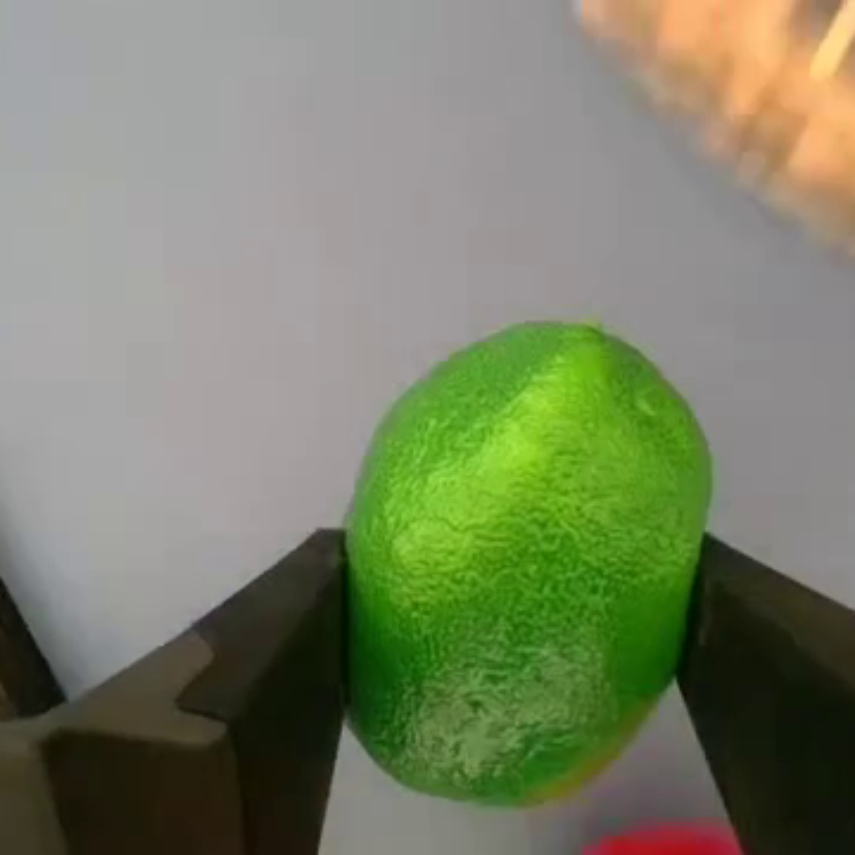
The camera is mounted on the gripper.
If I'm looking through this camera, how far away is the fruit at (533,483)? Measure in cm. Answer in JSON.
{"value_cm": 8.4}
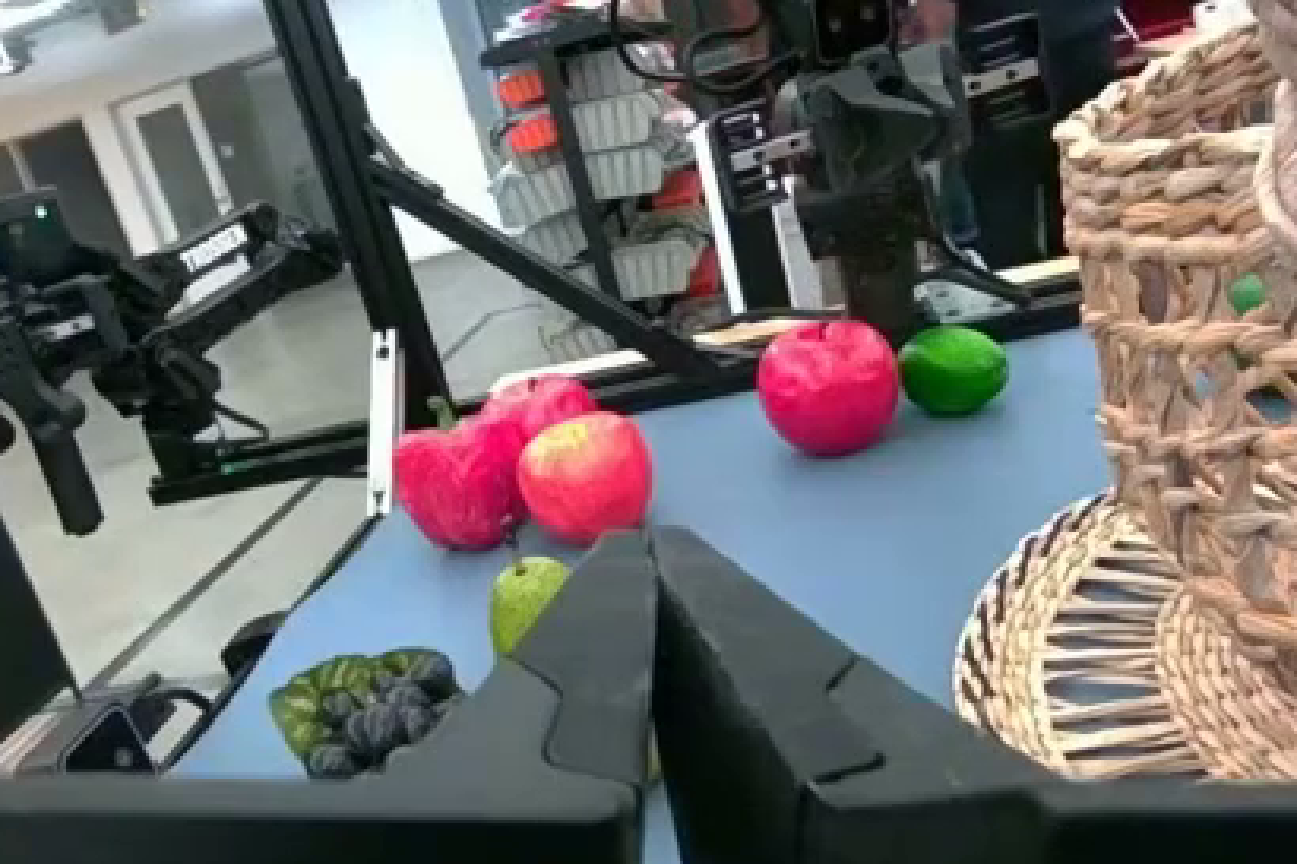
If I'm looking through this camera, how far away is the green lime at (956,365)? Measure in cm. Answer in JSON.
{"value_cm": 57.3}
